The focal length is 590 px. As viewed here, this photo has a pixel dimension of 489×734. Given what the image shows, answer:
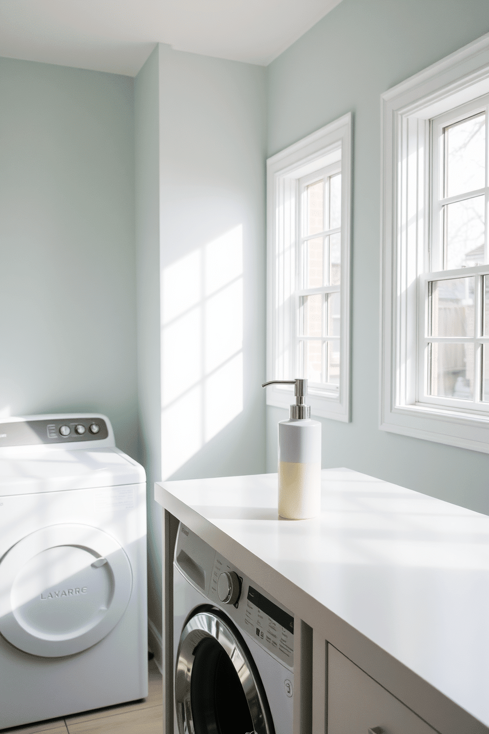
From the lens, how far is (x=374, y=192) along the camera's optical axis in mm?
2086

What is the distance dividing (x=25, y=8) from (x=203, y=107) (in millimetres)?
790

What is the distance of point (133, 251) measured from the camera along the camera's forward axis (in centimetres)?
297

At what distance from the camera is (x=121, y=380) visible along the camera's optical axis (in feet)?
9.68

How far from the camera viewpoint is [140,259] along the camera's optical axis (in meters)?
2.89

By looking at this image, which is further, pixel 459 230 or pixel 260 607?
pixel 459 230

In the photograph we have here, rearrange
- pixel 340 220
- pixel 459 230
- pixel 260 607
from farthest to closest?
1. pixel 340 220
2. pixel 459 230
3. pixel 260 607

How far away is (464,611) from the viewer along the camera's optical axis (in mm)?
813

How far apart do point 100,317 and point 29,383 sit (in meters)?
0.46

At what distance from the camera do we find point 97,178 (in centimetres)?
288

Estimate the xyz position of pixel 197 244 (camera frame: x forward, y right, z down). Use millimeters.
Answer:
(2654, -208, -547)

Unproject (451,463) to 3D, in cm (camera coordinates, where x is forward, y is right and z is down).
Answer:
(177, 62, 29)

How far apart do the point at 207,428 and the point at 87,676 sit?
3.57ft

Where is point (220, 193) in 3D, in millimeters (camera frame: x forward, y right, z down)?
(2711, -111, -791)

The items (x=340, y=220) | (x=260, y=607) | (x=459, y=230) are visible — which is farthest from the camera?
(x=340, y=220)

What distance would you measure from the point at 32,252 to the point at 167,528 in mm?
1754

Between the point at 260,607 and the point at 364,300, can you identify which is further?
the point at 364,300

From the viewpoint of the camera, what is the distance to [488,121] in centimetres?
177

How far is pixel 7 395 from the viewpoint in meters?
2.72

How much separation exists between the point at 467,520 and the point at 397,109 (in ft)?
4.48

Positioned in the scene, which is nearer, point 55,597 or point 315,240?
point 55,597

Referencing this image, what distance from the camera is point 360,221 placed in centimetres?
216

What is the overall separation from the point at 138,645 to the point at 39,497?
0.74m
